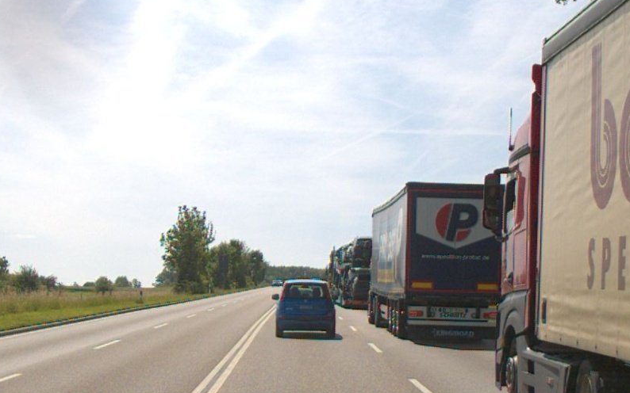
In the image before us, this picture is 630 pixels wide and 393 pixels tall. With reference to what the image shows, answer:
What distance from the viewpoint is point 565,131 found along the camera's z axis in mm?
12903

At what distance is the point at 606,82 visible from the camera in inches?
448

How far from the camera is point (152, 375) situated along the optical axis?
68.0ft

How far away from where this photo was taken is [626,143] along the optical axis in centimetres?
1078

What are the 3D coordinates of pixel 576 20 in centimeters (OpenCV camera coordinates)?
(252, -162, 1260)

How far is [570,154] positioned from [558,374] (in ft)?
7.12

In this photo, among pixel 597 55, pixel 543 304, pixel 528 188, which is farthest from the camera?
pixel 528 188

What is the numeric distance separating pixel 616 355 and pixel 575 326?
141 centimetres

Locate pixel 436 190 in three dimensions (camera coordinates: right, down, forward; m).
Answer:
(3.04, -0.13, 32.67)

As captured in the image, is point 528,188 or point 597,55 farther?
point 528,188

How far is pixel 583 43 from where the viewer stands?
1226 cm

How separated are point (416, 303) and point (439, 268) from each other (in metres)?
2.22

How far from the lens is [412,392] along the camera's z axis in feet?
59.4

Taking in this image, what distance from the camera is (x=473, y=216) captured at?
32844 mm

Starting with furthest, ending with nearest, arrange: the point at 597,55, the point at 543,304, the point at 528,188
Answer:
the point at 528,188
the point at 543,304
the point at 597,55

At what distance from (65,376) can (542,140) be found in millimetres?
9572

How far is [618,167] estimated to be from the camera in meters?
10.9

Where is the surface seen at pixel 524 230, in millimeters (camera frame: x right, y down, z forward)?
(2390, 370, 14746)

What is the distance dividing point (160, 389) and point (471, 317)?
1605 centimetres

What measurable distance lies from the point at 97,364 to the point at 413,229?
1129 cm

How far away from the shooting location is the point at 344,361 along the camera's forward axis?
24.9 metres
